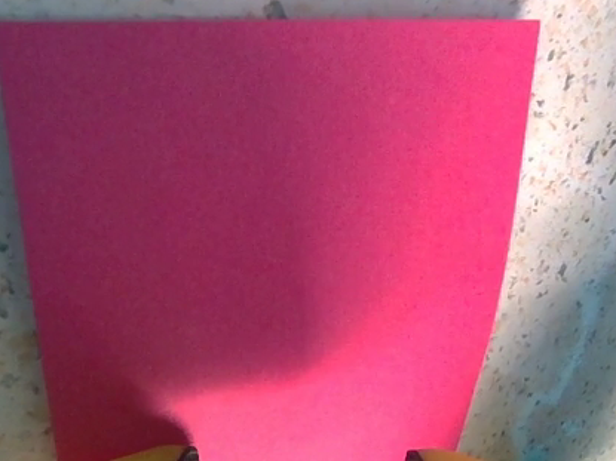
Can you tell how far point (267, 163) is from the camera?
(1) 19.0 inches (2) 3.4 inches (3) 6.1 inches (4) 10.7 inches
=> 2
Point (279, 282) is how far from the camera?
(1) 5.4 inches (2) 7.9 inches (3) 3.7 inches
=> 3
How far back from the lens is point (561, 143)?
(1) 2.6 inches (2) 5.4 inches
=> 2
